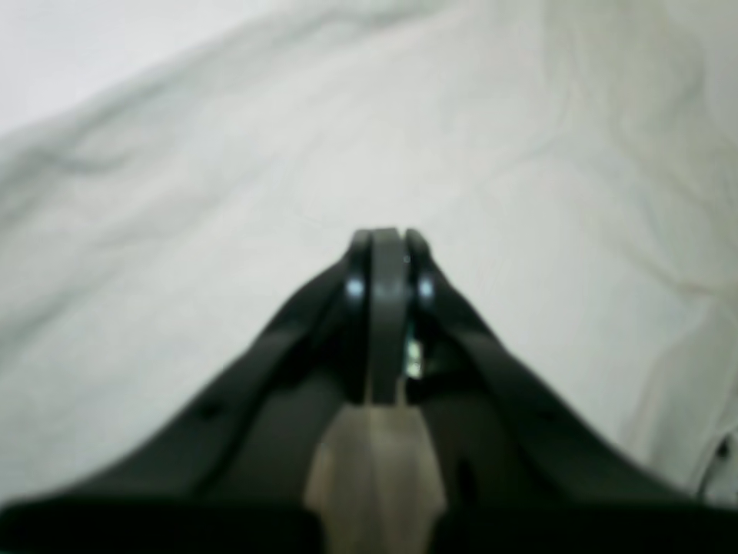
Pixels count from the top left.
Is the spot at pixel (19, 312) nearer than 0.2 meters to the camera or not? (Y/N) Y
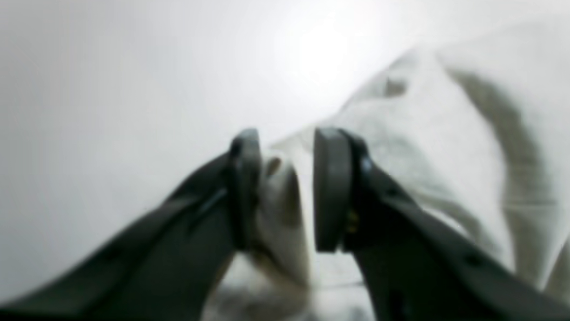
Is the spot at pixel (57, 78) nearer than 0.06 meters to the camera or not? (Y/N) N
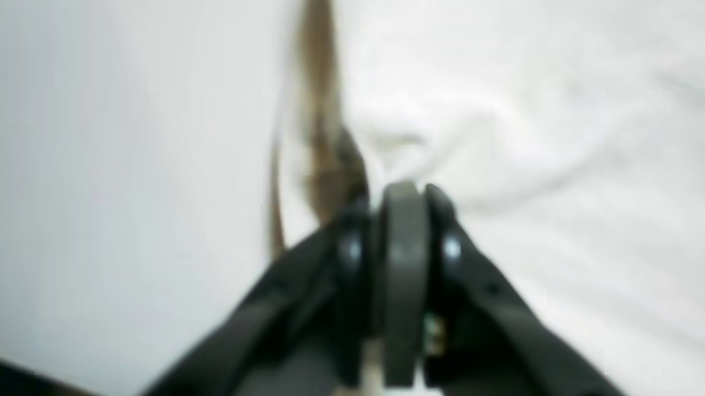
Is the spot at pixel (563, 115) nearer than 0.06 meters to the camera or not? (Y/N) N
